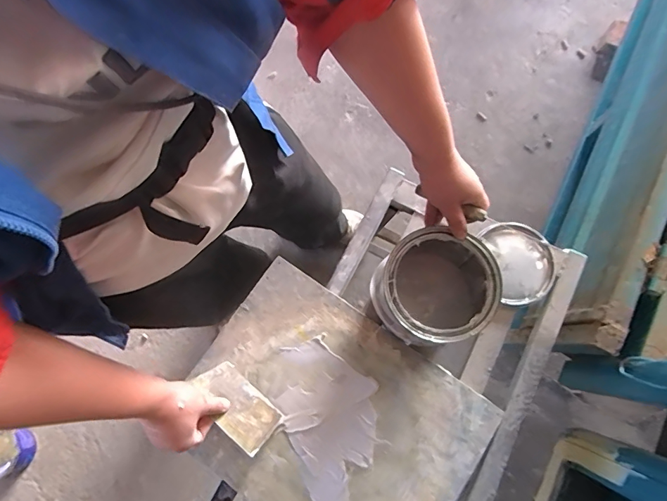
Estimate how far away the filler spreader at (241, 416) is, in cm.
65.4
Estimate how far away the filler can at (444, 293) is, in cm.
65.4
